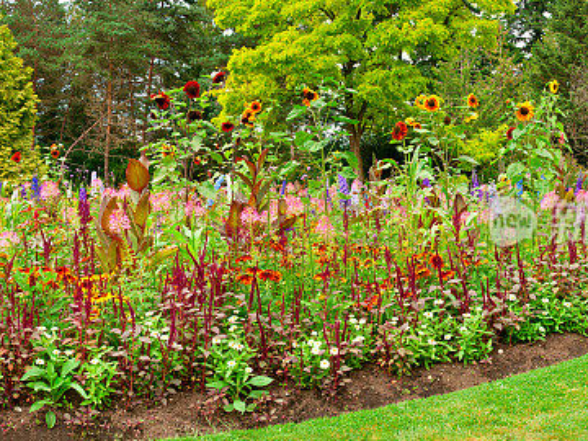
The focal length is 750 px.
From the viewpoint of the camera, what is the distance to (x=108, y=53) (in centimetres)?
2002

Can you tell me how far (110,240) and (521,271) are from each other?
90.6 inches

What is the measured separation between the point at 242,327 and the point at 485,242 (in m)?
2.09

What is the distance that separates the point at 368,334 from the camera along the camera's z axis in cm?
372

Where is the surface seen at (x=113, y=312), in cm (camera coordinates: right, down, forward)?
(-85, 43, 345)

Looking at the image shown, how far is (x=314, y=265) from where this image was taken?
4715 millimetres

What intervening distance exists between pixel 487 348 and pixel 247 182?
5.63ft

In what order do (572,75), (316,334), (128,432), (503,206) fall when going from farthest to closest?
(572,75) > (503,206) > (316,334) > (128,432)

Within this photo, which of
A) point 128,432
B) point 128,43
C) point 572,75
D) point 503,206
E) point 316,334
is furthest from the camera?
point 572,75

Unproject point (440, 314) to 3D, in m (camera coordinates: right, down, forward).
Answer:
(0.77, 0.51, 4.19)

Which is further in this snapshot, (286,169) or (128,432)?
(286,169)

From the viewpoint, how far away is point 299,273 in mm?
4238

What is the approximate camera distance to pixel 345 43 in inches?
584

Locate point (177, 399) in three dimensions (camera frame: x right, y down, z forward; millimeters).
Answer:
(-504, 769, 3196)

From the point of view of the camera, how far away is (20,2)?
23.4 m

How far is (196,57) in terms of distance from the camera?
21.0m

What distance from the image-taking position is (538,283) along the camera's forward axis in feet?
14.7

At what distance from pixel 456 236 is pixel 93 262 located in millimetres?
2023

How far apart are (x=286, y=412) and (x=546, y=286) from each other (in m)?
1.96

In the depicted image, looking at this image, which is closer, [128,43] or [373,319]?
[373,319]

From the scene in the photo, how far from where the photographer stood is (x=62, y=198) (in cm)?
674

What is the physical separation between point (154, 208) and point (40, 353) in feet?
6.16
